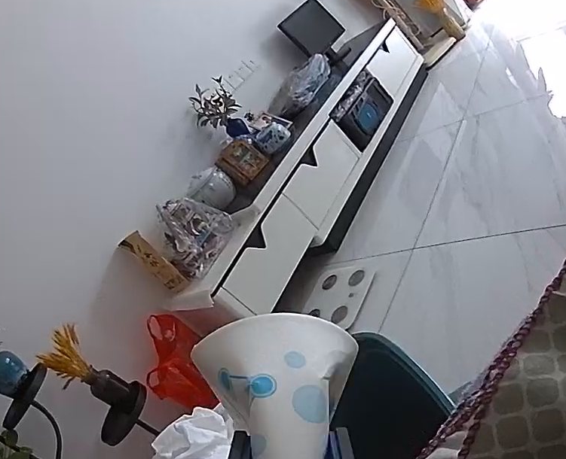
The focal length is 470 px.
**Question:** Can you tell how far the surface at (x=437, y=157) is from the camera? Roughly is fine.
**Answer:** Depth: 6 ft.

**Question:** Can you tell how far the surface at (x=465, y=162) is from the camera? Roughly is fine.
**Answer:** Depth: 6 ft.

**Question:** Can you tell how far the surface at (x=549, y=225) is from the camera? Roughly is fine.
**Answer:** Depth: 4 ft.

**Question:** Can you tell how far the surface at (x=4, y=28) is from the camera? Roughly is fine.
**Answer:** Depth: 5 ft.

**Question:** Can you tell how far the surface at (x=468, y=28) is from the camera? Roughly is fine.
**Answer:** Depth: 9 ft.

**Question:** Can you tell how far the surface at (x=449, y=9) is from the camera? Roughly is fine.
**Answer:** Depth: 9 ft.

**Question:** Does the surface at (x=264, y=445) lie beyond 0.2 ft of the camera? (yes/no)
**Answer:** Yes

